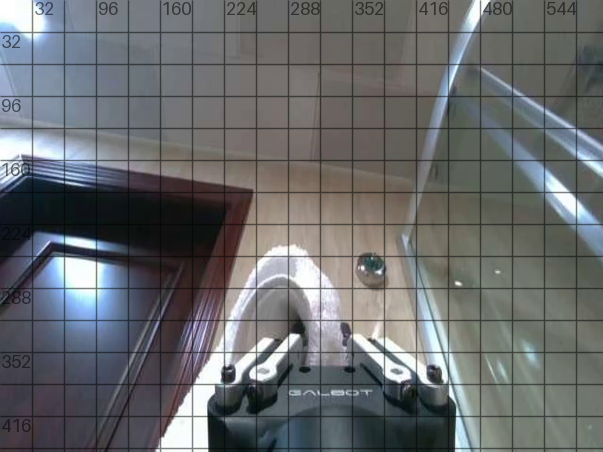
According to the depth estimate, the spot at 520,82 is 0.971 m from the camera.
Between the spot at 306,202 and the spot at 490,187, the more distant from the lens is the spot at 306,202.
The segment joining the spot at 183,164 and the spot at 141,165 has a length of 0.146 m.
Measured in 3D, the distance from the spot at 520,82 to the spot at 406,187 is 0.439 m.
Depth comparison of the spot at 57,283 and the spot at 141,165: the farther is the spot at 141,165.
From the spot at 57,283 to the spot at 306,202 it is 0.766 m.
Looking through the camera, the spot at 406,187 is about 1.209 m away.
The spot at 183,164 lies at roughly 1.151 m from the camera.
